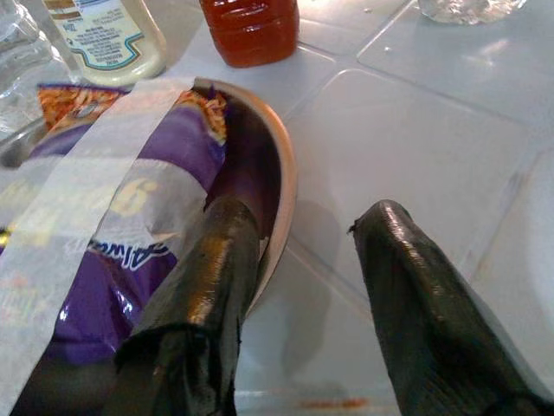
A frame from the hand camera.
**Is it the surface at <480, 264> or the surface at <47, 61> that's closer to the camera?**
The surface at <480, 264>.

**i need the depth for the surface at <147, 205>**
Approx. 11.5 cm.

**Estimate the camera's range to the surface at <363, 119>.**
Approx. 18.0 cm.

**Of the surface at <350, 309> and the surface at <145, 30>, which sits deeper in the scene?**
The surface at <145, 30>.

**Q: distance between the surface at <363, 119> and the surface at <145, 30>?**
Approx. 14.7 cm.

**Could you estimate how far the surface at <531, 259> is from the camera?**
Approx. 11.5 cm.

